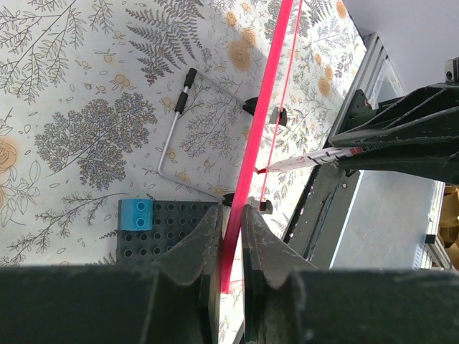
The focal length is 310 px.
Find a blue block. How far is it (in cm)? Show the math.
Position in the image: (136, 207)
Edges: (136, 198), (136, 231)
Size in the image = 231 - 198 = 33 px
True size: about 3.3 cm
Depth = focal length * true size / size in the image = 310 * 3.3 / 33 = 31.0 cm
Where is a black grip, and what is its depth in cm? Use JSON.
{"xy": [191, 75], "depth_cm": 40.0}
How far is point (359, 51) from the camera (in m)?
0.728
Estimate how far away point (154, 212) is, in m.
0.345
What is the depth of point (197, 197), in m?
0.396
